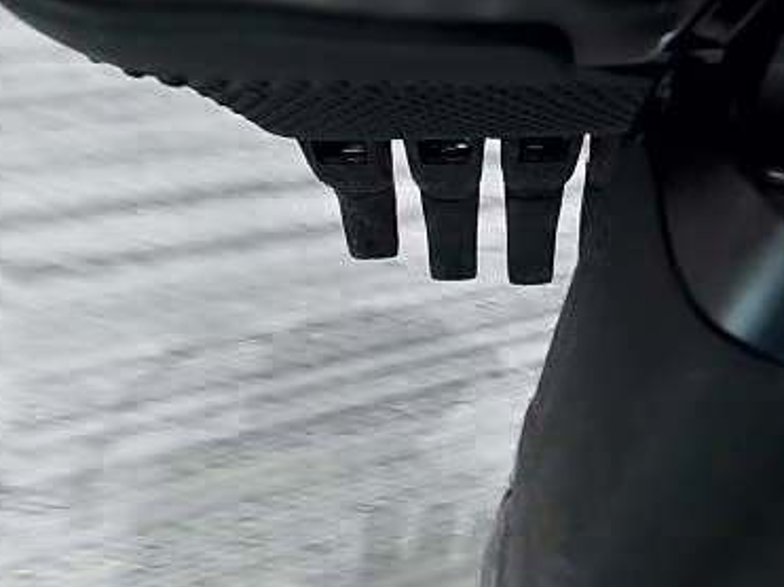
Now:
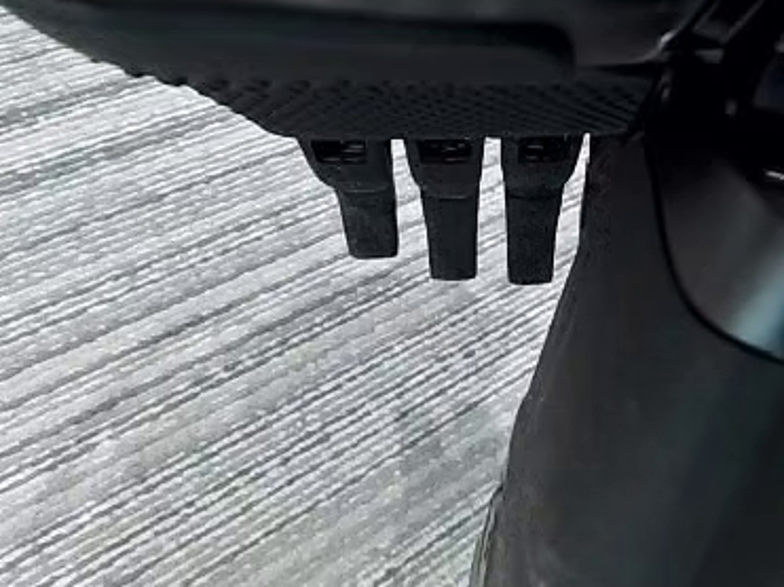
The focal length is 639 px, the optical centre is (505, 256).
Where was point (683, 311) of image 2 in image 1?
on the gripper
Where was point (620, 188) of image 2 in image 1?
on the gripper
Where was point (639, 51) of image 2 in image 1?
on the gripper
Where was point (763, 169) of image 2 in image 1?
on the gripper
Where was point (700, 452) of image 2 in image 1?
on the gripper
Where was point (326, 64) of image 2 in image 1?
on the gripper
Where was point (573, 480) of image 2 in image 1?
on the gripper
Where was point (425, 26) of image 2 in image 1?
on the gripper
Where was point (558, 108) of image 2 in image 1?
on the gripper
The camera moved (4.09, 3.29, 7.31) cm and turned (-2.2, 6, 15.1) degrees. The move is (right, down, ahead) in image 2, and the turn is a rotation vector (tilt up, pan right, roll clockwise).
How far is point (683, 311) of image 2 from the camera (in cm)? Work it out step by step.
Match in image 1: it moves with the camera, so can't triangulate
Estimated depth ≈ 6.3 cm
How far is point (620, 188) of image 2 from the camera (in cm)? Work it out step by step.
Match in image 1: it moves with the camera, so can't triangulate
Estimated depth ≈ 7.0 cm
